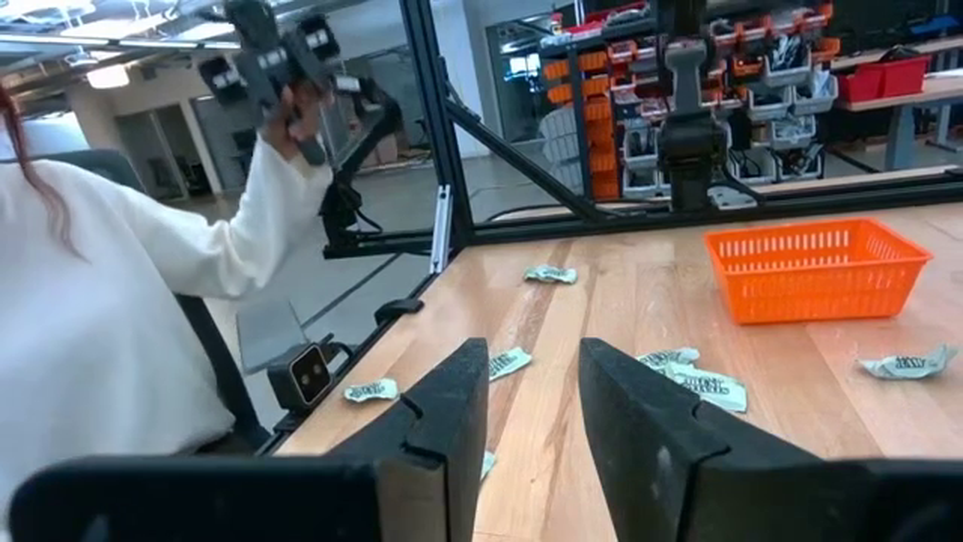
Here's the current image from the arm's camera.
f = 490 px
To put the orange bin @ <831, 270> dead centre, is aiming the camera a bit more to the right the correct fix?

Yes

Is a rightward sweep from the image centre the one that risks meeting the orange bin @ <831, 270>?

Yes

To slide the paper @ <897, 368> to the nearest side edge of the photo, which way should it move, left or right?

Right

